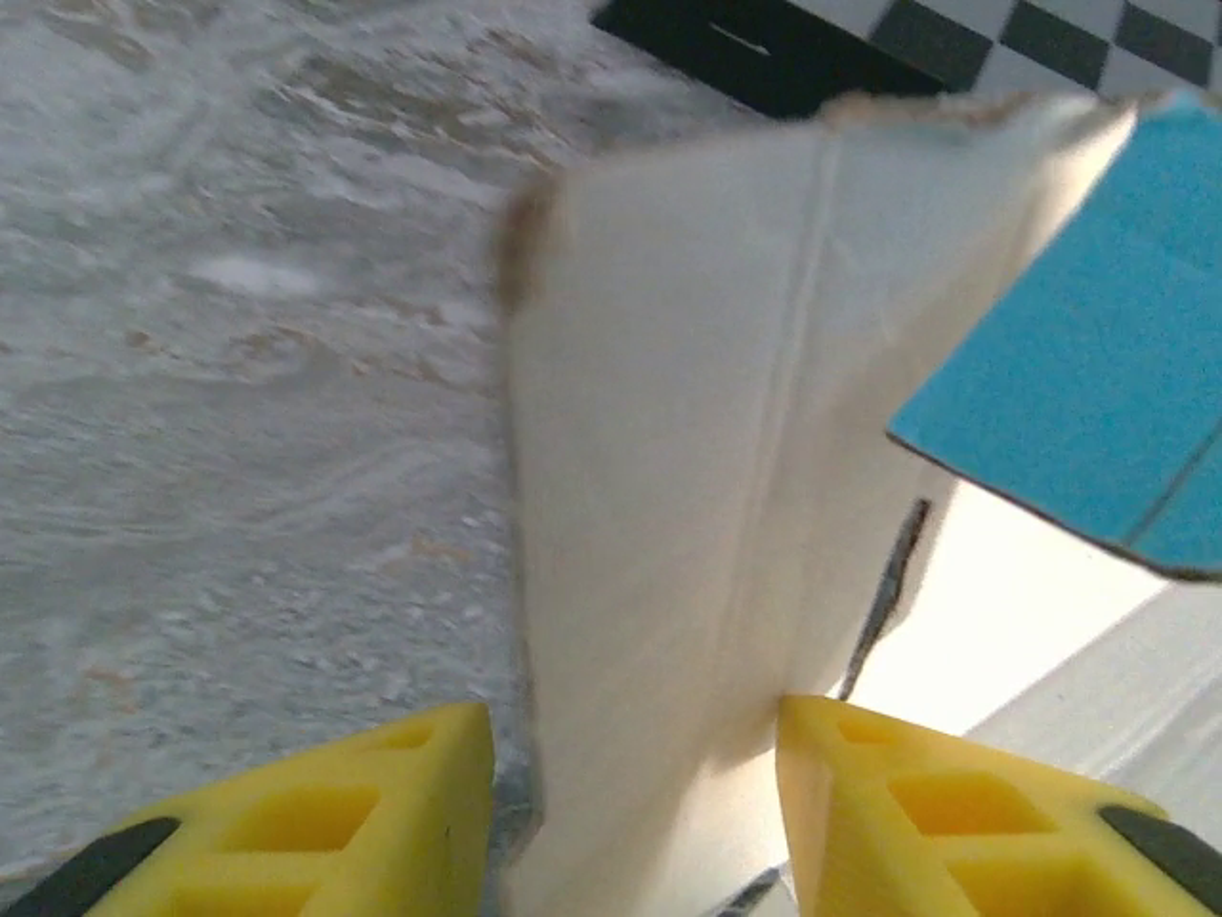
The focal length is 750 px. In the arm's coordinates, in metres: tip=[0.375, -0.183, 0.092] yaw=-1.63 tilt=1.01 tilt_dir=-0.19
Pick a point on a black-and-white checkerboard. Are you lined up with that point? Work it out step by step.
Black-and-white checkerboard: at (986, 46)
Where the gripper would land if it went straight down: (557, 812)
Gap right in the image ~ 0.134 m
Gap up in the image ~ 0.243 m
Image right, in the arm's axes = (cos(yaw), sin(yaw)) = (cos(-1.63), sin(-1.63)) = (-0.059, -0.998)
Image up, in the arm's axes = (-sin(yaw), cos(yaw)) = (0.998, -0.059)
Move = gap right * image right + gap up * image up = 0.134 * (-0.059, -0.998) + 0.243 * (0.998, -0.059) = (0.235, -0.148) m
Goal = tip + move = (0.375, -0.183) + (0.235, -0.148) = (0.610, -0.331) m
Length of the move = sqrt(0.235**2 + (-0.148)**2) = 0.278 m
Lined up (within 0.02 m)? 0.278 >= 0.02, so no
